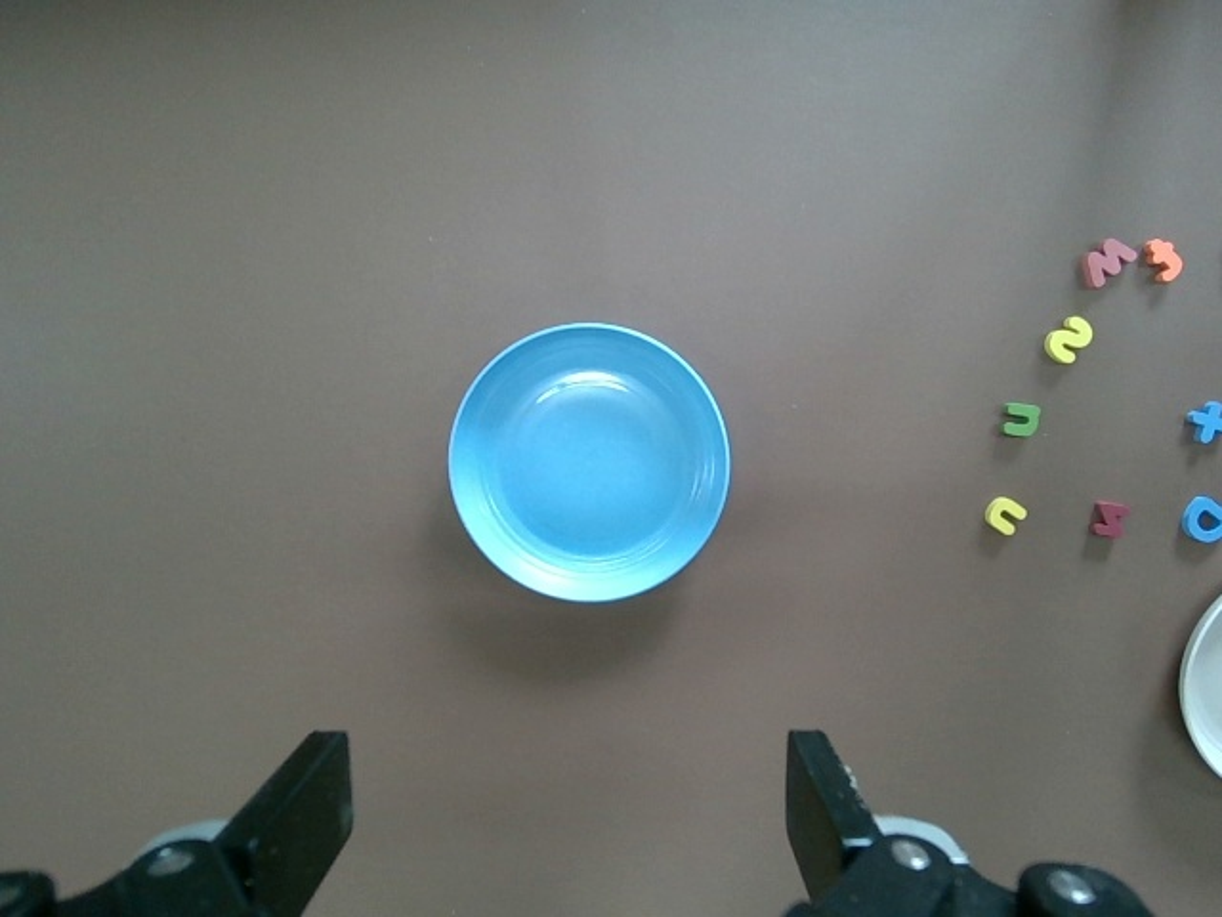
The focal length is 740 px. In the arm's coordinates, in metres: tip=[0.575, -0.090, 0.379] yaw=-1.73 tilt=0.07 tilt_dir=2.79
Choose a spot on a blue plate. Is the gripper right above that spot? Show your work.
Blue plate: pixel (589, 463)
Where the gripper would land: (609, 470)
Error right in the picture ~ -0.015 m
Error up in the picture ~ 0.006 m
Picture right, in the arm's axes = (cos(yaw), sin(yaw)) = (cos(-1.73), sin(-1.73)) = (-0.159, -0.987)
Picture up, in the arm's axes = (-sin(yaw), cos(yaw)) = (0.987, -0.159)
Move = error right * picture right + error up * picture up = -0.015 * (-0.159, -0.987) + 0.006 * (0.987, -0.159) = (0.008, 0.014) m
Target = tip + move = (0.575, -0.090) + (0.008, 0.014) = (0.583, -0.076) m
Distance to move = sqrt(0.008**2 + 0.014**2) = 0.016 m
Lined up (within 0.02 m)? 0.016 < 0.02, so yes
